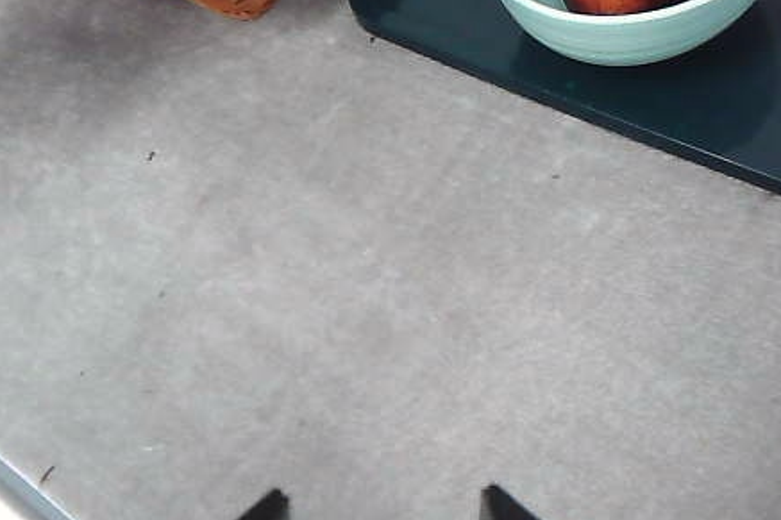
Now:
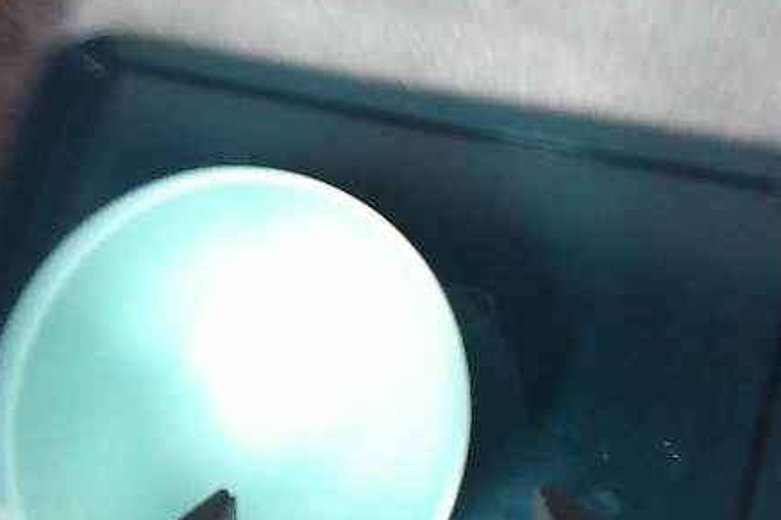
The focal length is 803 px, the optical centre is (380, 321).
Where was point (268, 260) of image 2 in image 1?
out of view
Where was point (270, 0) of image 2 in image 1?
out of view
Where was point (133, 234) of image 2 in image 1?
out of view
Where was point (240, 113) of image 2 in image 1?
out of view
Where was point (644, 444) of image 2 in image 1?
out of view
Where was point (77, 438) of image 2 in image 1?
out of view
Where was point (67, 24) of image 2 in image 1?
out of view
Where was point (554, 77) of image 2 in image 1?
out of view
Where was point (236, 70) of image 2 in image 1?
out of view
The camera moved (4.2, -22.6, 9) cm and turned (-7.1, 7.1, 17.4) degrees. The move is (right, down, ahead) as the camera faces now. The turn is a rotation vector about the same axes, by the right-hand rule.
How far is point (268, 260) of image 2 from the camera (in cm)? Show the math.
Same point in image 1: out of view, so can't triangulate
Depth by eye: about 23.7 cm
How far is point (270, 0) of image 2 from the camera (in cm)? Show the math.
Same point in image 1: out of view, so can't triangulate
Depth by eye: about 27.3 cm
